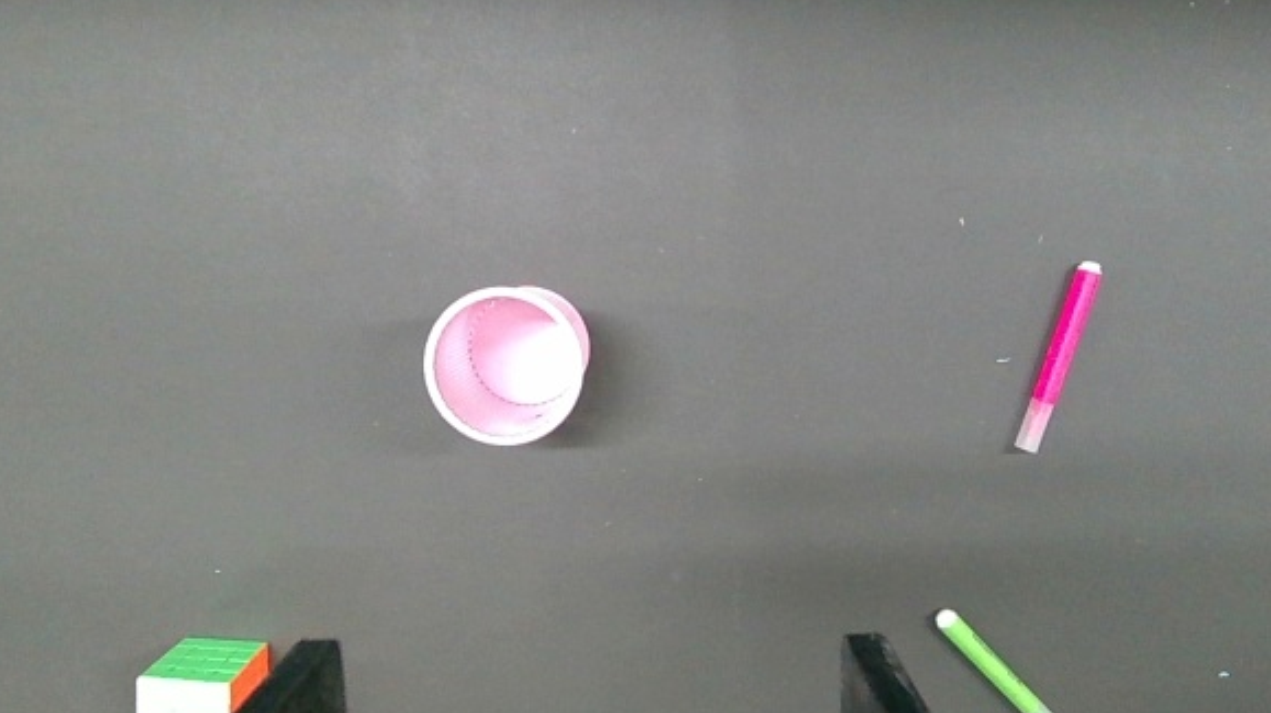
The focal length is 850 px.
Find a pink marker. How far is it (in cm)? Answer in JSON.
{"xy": [1056, 360], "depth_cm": 56.4}
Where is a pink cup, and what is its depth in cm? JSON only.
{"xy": [508, 367], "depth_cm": 56.8}
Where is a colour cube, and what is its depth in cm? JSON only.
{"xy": [203, 689], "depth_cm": 54.6}
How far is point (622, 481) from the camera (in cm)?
58.5
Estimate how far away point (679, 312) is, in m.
0.569
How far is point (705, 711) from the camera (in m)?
0.606
